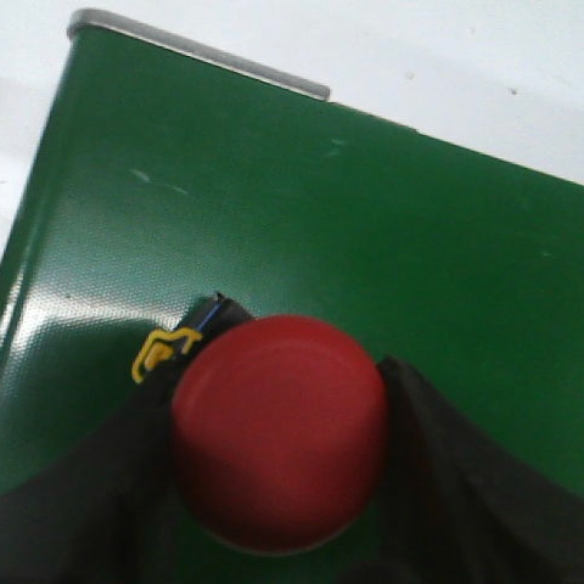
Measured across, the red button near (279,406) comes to 39 mm.
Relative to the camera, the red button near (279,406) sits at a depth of 104 mm.
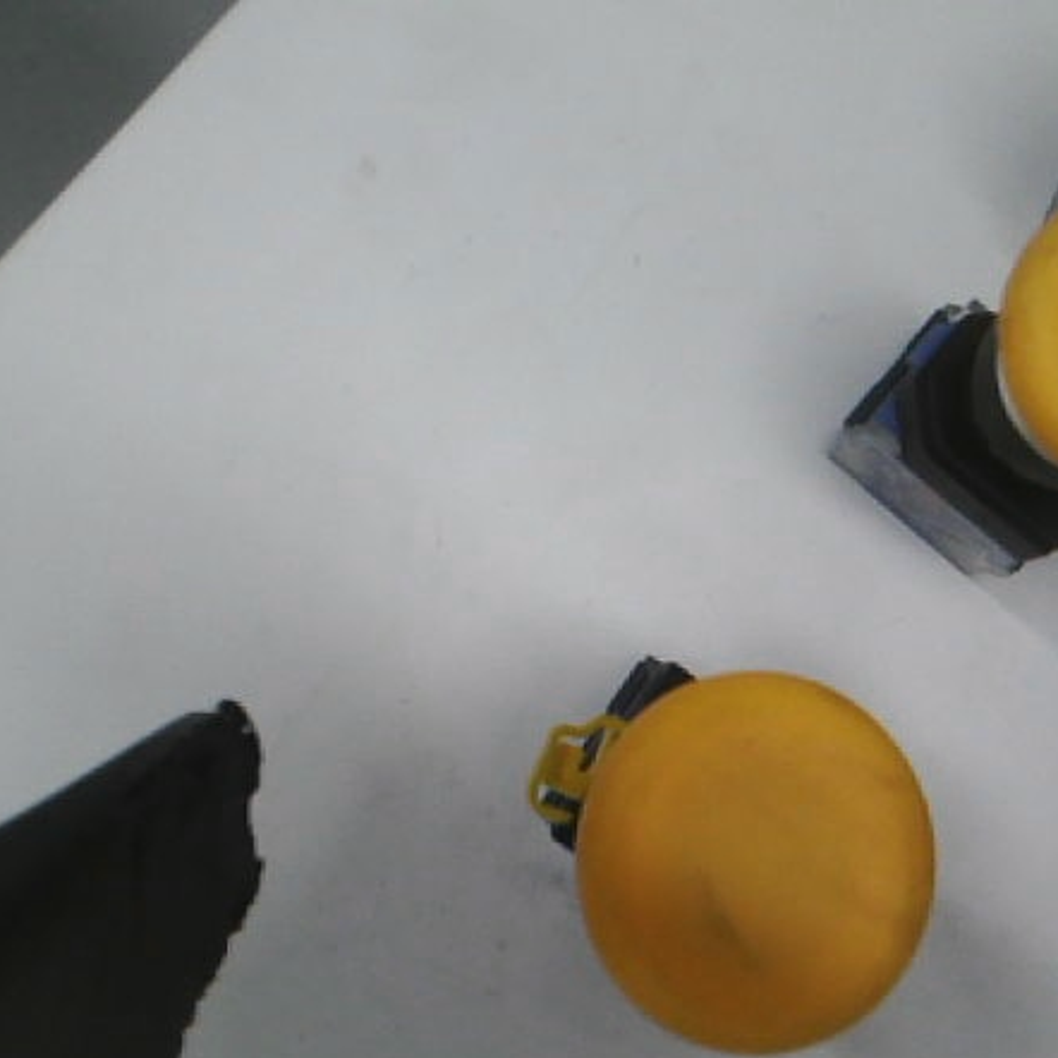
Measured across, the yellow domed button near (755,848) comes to 38 mm.
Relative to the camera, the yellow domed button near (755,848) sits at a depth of 121 mm.
